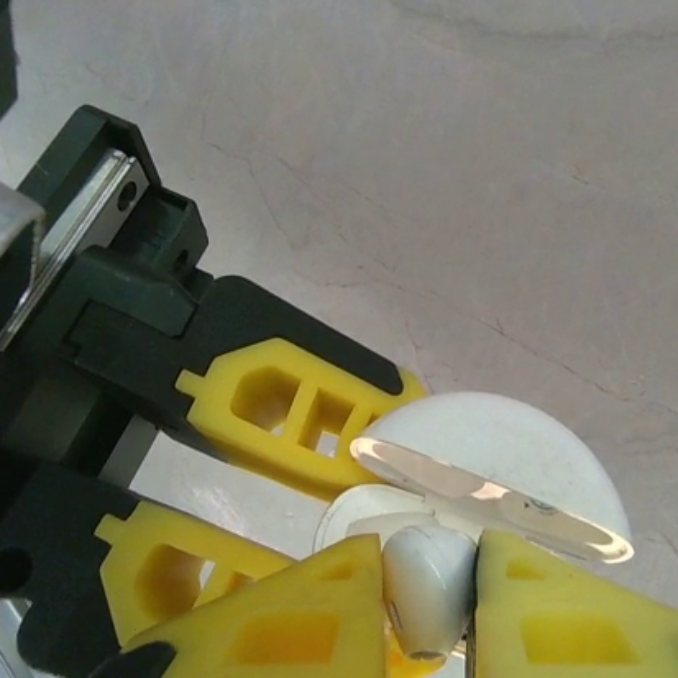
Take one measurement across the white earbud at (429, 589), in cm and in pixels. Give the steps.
True size ≈ 1.7 cm
Opposite edges: (429, 524), (429, 659)
Size in pixels = 659 − 524 = 135 px
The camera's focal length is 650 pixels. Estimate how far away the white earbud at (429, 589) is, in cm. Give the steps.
Distance = focal length × true size / size in pixels = 650 × 1.7 / 135 = 8.2 cm
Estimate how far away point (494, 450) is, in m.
0.099
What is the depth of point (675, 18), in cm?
30.6
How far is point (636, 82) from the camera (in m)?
0.303
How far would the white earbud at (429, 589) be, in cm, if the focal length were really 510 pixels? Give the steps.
Distance = focal length × true size / size in pixels = 510 × 1.7 / 135 = 6.4 cm
